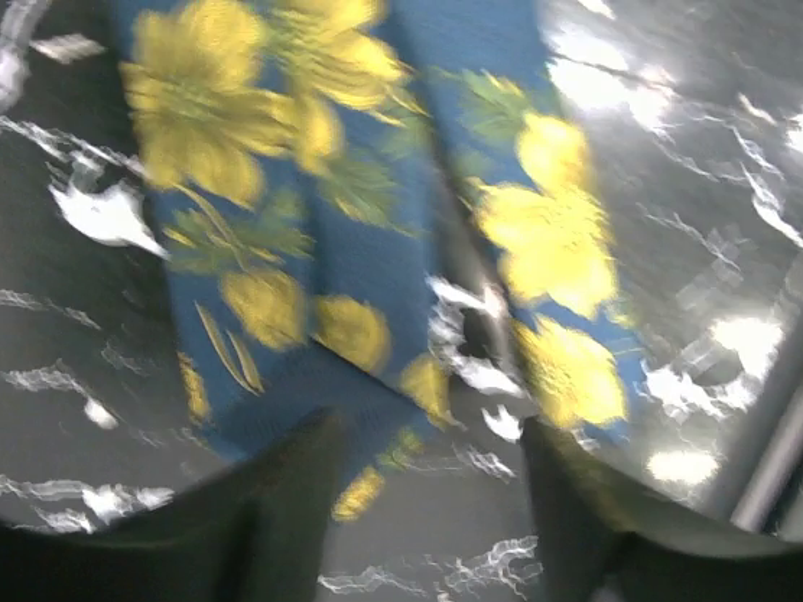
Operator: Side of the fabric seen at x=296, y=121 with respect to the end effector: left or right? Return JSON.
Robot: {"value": "left"}
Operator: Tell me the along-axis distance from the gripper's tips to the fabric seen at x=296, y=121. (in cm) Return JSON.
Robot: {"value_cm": 3.9}
